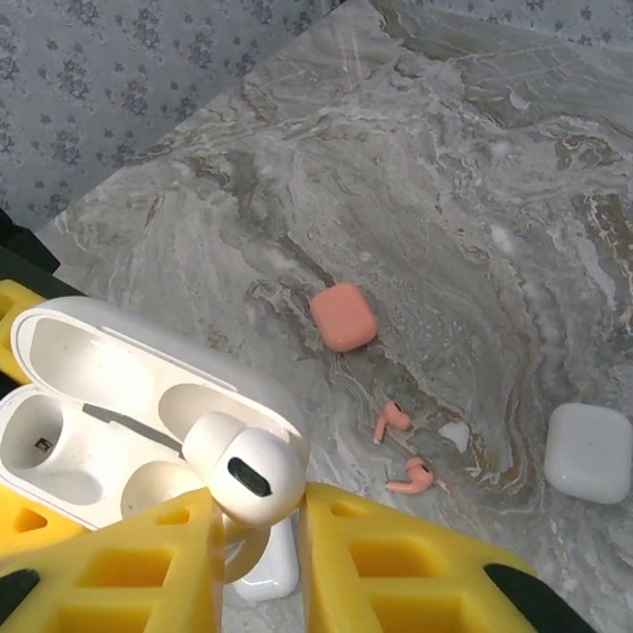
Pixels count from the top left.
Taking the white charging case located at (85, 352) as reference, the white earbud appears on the right side in the photo.
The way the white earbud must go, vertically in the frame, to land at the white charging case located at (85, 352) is up.
